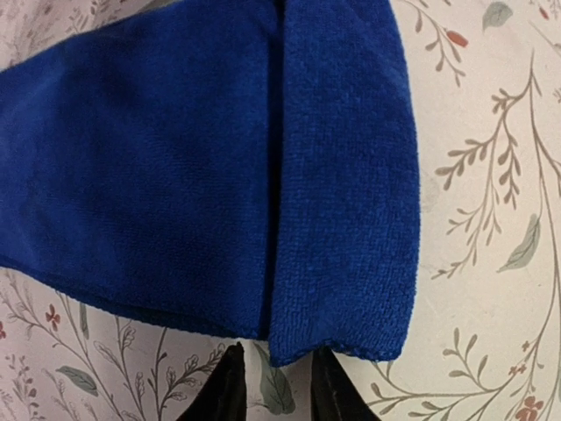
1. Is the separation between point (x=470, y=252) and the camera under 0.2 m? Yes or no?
Yes.
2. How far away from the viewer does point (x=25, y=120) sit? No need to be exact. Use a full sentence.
Point (x=25, y=120) sits 0.12 m from the camera.
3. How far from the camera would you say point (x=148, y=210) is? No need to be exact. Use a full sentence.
From where the picture was taken, point (x=148, y=210) is about 0.11 m away.
